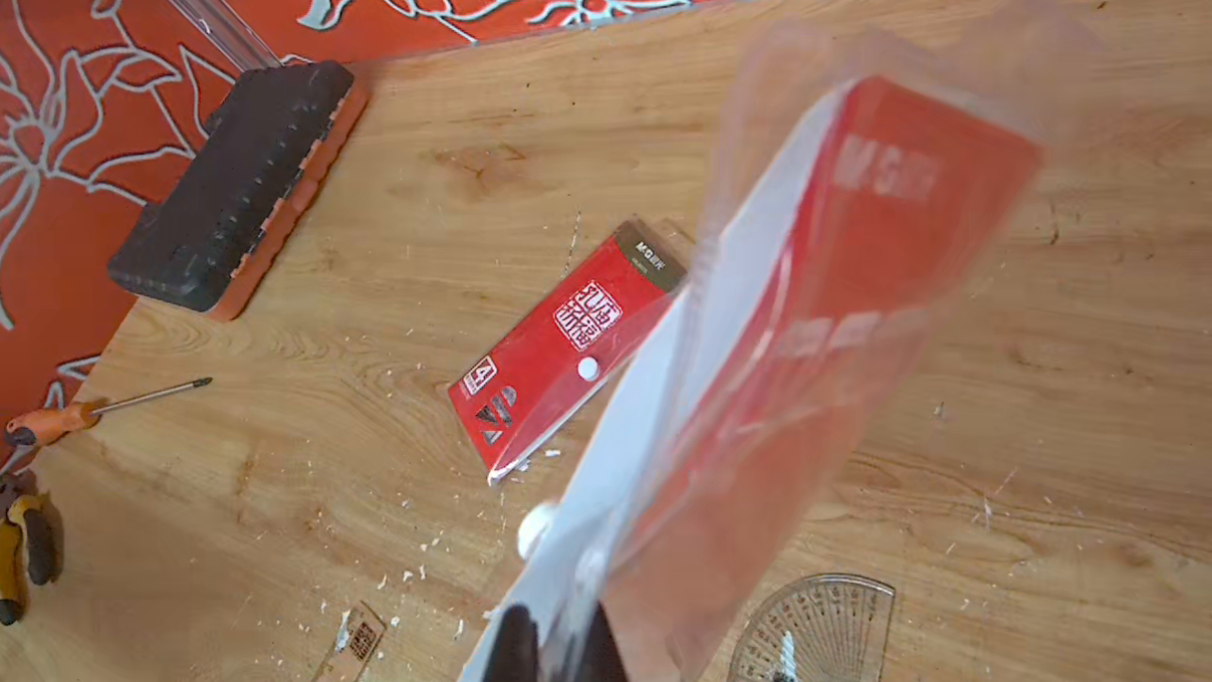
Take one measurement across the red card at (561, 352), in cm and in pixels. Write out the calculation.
True span: about 16.9 cm
Edge pixels: (470, 440), (668, 250)
Span in pixels = sqrt((668 - 470)^2 + (440 - 250)^2) = 274 px
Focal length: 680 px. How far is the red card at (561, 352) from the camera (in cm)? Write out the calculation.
Distance from the camera = focal length * true span / span in pixels = 680 * 16.9 / 274 = 41.9 cm
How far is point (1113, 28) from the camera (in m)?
0.37
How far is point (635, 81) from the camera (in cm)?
54.0
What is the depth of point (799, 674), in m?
0.28
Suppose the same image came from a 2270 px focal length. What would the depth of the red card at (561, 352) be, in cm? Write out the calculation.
Distance from the camera = focal length * true span / span in pixels = 2270 * 16.9 / 274 = 140.0 cm
